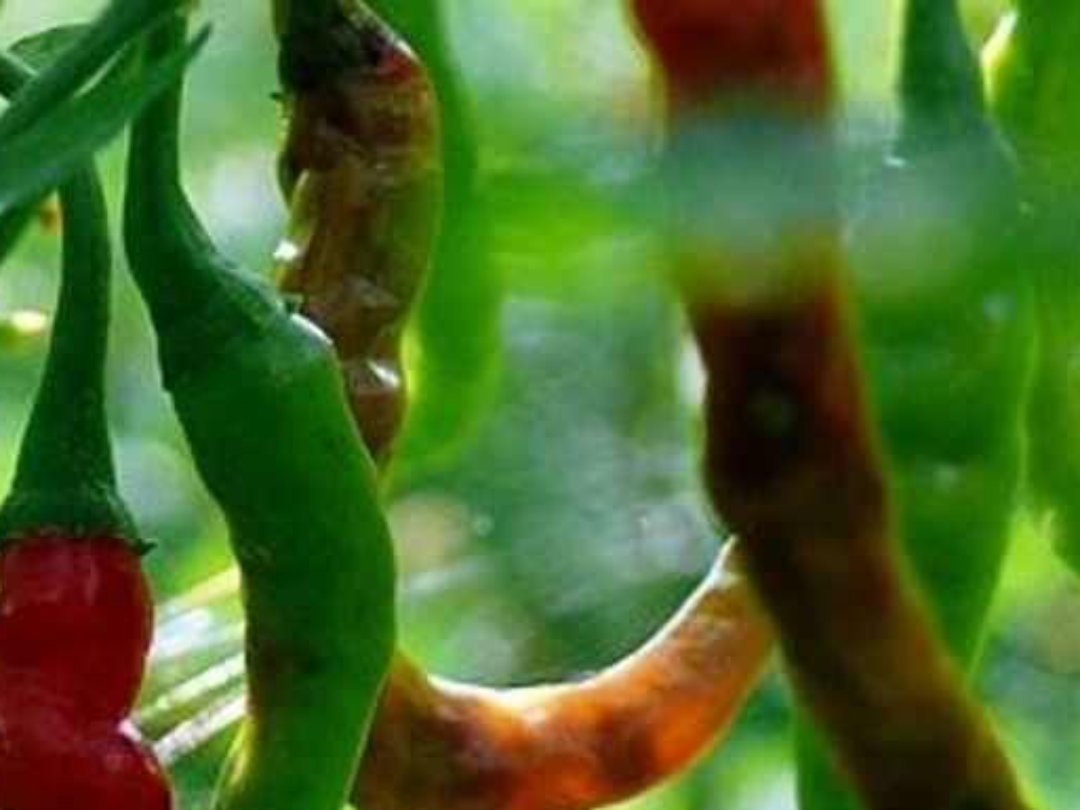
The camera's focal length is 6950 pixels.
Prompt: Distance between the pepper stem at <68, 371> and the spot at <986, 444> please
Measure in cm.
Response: About 7.3 centimetres apart.

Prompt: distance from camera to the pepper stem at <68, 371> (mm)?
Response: That's 548 millimetres.

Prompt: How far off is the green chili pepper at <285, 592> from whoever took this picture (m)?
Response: The green chili pepper at <285, 592> sits about 0.529 metres away.

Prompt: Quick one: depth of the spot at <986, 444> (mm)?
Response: 546 millimetres from the camera.

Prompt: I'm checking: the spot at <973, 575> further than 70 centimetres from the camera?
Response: No.

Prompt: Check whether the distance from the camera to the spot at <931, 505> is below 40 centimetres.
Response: No.

